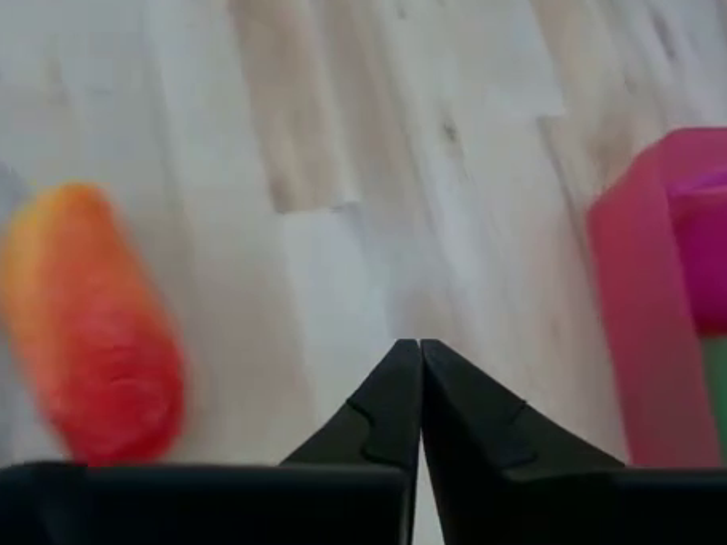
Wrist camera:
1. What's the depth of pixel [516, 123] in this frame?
29.1 cm
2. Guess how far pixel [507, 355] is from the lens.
26.6 cm
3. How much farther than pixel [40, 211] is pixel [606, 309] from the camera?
6.9 cm
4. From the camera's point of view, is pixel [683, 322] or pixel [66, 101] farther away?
pixel [66, 101]
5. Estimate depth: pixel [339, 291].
25.9 cm
